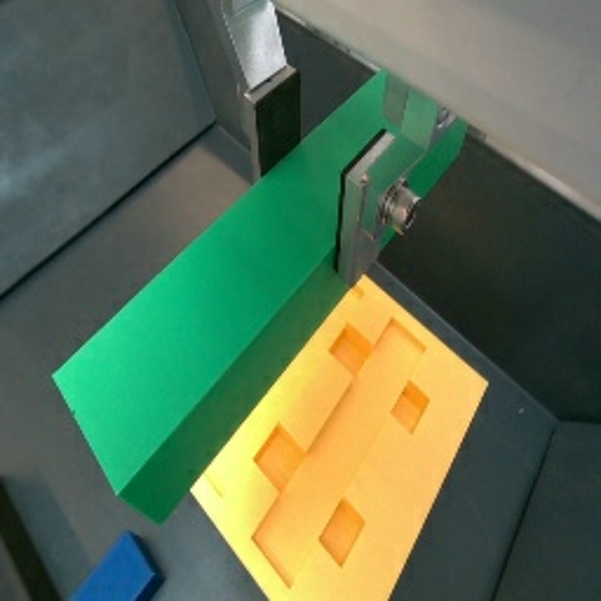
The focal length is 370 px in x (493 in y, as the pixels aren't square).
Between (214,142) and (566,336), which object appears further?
(214,142)

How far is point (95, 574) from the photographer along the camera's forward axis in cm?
28.3

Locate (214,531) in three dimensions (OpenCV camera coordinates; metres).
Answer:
(-0.072, 0.159, 0.332)

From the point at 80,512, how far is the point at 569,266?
18.27 inches

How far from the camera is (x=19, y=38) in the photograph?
1.398ft

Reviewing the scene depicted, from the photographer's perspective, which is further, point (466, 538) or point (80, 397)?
point (466, 538)

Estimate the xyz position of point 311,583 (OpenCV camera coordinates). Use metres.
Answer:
(0.013, 0.158, 0.270)

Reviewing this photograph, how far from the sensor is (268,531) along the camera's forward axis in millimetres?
294

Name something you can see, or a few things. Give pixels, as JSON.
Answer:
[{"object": "orange-yellow board", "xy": [435, 494]}]

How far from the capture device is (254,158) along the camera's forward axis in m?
0.139

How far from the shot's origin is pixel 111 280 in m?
0.444

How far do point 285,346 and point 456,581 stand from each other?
295 millimetres

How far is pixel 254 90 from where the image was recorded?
0.126m

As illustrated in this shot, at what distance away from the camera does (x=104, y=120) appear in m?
0.477

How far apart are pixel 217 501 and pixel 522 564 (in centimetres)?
26.3

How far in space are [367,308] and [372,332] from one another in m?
0.020

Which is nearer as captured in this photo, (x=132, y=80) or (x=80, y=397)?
(x=80, y=397)

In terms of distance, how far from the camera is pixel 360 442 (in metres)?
0.326
